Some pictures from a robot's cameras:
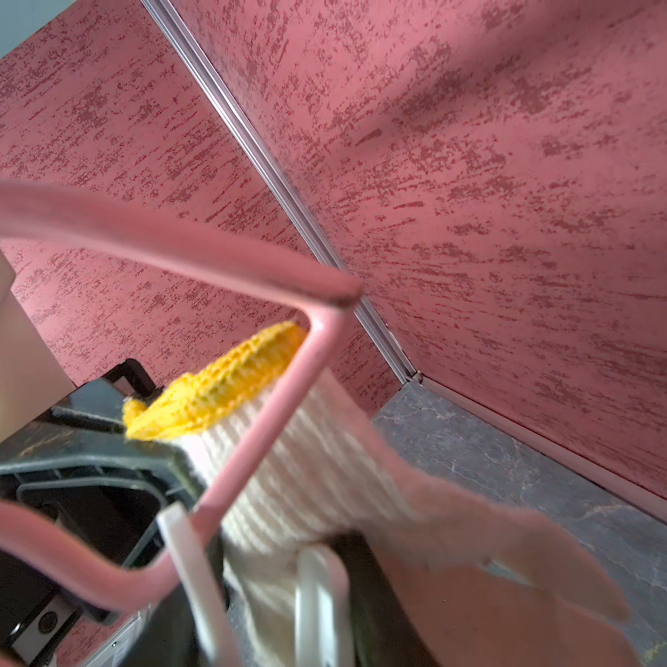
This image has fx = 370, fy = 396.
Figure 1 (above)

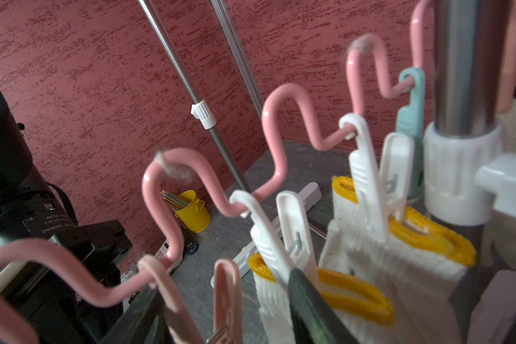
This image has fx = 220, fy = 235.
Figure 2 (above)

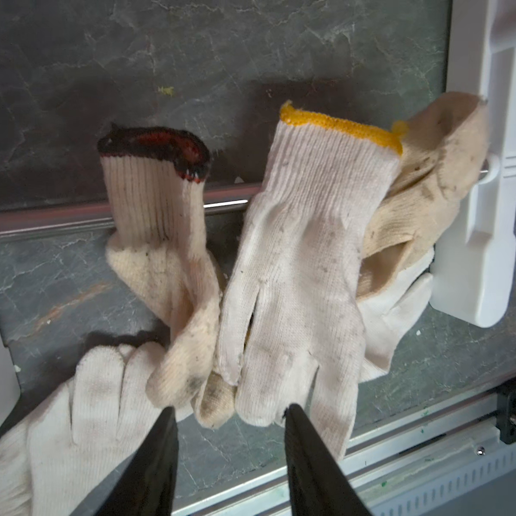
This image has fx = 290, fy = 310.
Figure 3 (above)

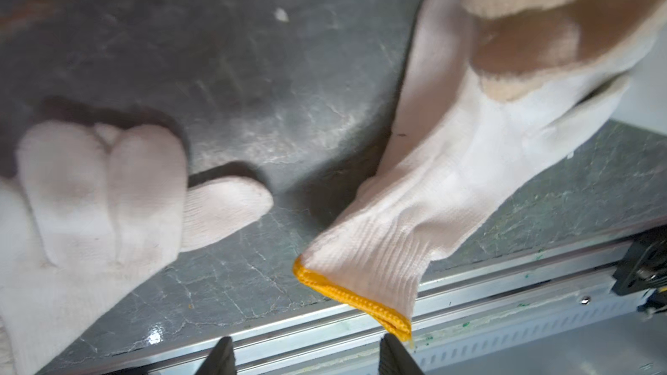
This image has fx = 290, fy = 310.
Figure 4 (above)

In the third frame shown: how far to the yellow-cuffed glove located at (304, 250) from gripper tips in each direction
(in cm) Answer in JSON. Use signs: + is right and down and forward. {"right_cm": 4.2, "down_cm": -1.6, "forward_cm": 8.6}
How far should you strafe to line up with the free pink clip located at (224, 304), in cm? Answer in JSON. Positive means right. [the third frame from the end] {"right_cm": -0.2}
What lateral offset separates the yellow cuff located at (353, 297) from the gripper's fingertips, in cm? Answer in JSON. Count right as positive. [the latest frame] {"right_cm": 2.4}
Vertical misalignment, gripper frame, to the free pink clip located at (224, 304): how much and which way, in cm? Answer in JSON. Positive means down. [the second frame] {"down_cm": 0.9}
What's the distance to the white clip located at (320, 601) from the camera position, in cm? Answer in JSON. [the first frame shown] {"estimate_cm": 6.8}
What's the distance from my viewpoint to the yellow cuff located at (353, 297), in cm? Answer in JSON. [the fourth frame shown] {"estimate_cm": 14.6}
